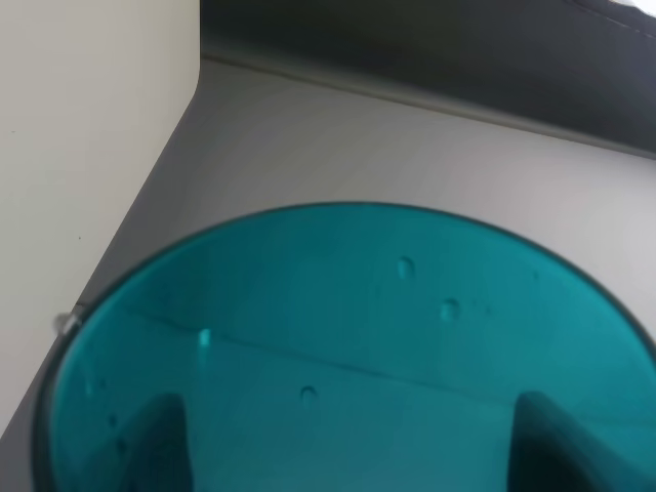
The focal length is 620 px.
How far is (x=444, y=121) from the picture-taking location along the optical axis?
0.809 metres

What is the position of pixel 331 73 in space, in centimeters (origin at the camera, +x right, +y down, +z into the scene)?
(0.7, -23.0, 80.6)

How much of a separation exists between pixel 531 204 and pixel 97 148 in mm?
510

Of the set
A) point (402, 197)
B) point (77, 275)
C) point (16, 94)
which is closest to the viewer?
point (16, 94)

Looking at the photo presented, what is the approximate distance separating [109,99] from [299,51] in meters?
0.391

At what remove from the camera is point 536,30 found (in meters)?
0.738

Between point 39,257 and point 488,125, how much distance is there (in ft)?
1.969

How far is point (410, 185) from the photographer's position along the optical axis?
744 millimetres

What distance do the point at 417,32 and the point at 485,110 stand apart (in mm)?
145

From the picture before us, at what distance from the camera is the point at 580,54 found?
758 mm

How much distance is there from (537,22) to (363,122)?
23.3 centimetres

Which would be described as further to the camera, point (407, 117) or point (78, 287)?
point (407, 117)

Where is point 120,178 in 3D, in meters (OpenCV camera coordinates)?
(-0.166, -0.058, 0.503)

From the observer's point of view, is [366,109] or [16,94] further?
[366,109]

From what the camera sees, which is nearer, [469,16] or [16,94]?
[16,94]

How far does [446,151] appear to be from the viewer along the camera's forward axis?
782 mm

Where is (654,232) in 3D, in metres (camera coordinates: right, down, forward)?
(0.396, -0.022, 0.752)

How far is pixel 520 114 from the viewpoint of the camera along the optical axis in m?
0.826

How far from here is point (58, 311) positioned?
44.2cm

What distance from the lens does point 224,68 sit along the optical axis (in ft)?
2.638

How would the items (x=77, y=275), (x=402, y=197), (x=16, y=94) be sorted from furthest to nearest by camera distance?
(x=402, y=197)
(x=77, y=275)
(x=16, y=94)

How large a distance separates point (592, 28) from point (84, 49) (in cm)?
59.0

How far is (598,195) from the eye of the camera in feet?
2.530
